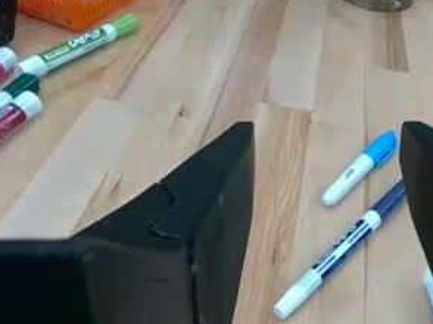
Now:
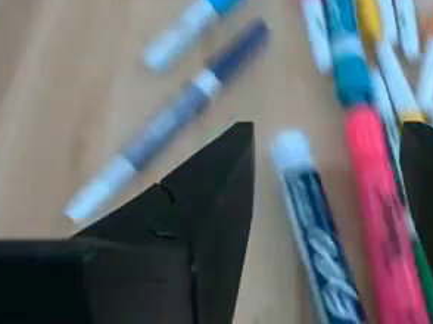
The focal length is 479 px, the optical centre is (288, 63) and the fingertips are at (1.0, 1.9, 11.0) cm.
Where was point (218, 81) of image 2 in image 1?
[378, 216]
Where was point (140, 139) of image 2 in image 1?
[325, 257]
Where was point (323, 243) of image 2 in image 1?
out of view
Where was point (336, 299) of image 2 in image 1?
out of view
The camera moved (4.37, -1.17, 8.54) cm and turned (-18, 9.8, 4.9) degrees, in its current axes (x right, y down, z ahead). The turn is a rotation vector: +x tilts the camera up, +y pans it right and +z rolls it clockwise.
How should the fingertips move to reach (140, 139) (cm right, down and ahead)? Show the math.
Same point in image 1: (325, 257)
Lens distortion: small
With the camera's turn undone = (325, 257) rotated by (18, -9.8, -4.9) degrees = (252, 97)
Disparity in x = 252 - 140 = 112 px
Pixels from centre = 252 - 288 = -36 px
Depth = (focal length * move right - pixels from centre * move ahead) / disparity = (479 * 4.37 - (-36) * 8.54) / 112 = (2093.23 - (-307.44)) / 112 = 2400.67 / 112 = 21.4 cm
Right of the camera = (x - centre x) * depth / focal length = (140 - 288) * 21.4 / 479 = -6.6 cm
Down from the camera = (y - centre y) * depth / focal length = (139 - 63) * 21.4 / 479 = 3.4 cm
From the fingertips = (right, down, depth) - fingertips = (-6.6, 3.4, 21.4) - (1.0, 1.9, 11.0) = (-7.6, 1.5, 10.4) cm
Would closing now pinch that exact spot? no
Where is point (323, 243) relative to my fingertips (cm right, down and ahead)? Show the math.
Same point in image 1: out of view, so can't triangulate
Estimated depth ≈ 18.5 cm
Right of the camera = (x - centre x) * depth / focal length = (323 - 288) * 18.5 / 479 = 1.4 cm
Down from the camera = (y - centre y) * depth / focal length = (243 - 63) * 18.5 / 479 = 7.0 cm
From the fingertips = (right, down, depth) - fingertips = (1.4, 7.0, 18.5) - (1.0, 1.9, 11.0) = (0.4, 5.1, 7.5) cm
Would closing now pinch that exact spot? no
